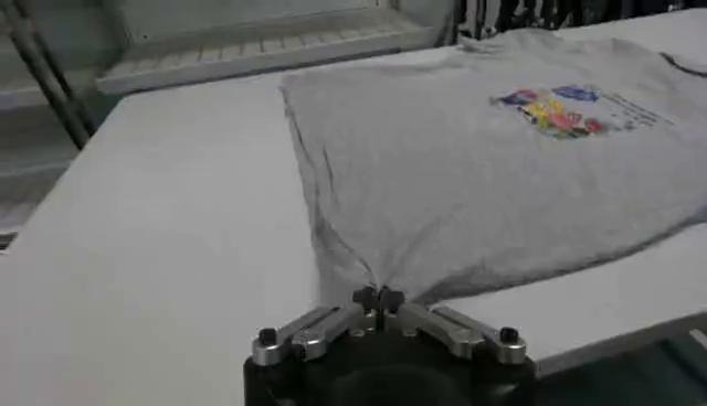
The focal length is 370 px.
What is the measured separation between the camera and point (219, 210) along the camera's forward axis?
0.346m

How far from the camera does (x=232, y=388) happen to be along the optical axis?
0.211 metres

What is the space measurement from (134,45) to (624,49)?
129.9cm

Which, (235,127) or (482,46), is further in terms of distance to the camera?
(482,46)

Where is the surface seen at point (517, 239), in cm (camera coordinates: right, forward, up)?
(12.6, 28.2, -2.5)

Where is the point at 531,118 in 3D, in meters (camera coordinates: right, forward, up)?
(0.214, 0.439, 0.108)

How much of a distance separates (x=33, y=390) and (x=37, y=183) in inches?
53.60

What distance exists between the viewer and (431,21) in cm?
139.3

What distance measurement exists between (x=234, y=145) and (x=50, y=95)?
0.677 metres

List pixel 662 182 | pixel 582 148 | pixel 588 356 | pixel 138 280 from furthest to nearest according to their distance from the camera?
pixel 582 148, pixel 662 182, pixel 138 280, pixel 588 356

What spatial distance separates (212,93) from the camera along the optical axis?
1.944ft

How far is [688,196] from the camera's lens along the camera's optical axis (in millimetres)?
303

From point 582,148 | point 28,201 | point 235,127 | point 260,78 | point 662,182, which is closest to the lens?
point 662,182

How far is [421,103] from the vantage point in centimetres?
50.0

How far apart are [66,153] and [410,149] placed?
4.635 feet

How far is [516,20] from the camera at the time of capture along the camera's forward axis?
121.2 centimetres

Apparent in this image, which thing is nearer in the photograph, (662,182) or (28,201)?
(662,182)

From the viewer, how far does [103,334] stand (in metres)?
0.246

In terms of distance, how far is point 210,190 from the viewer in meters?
0.373

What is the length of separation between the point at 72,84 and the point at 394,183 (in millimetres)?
880

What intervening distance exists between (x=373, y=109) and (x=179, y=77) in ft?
2.295

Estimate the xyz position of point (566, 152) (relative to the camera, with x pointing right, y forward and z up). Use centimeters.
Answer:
(21.9, 37.5, 5.7)

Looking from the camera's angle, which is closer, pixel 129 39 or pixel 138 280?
pixel 138 280
